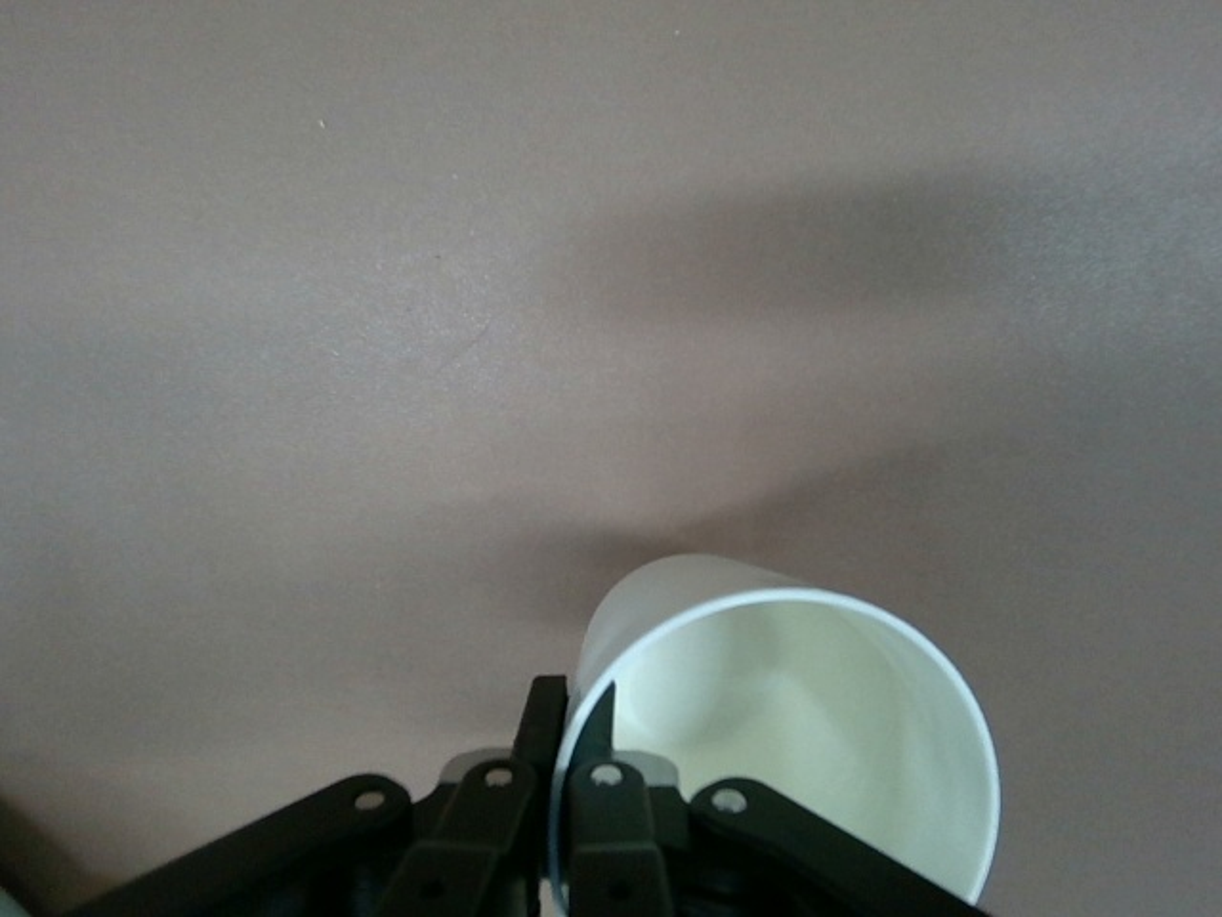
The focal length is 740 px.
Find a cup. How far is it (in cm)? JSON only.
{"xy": [753, 673], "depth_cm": 21.4}
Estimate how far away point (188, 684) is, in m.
0.245
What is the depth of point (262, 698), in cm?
24.4
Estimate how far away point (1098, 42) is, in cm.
18.7
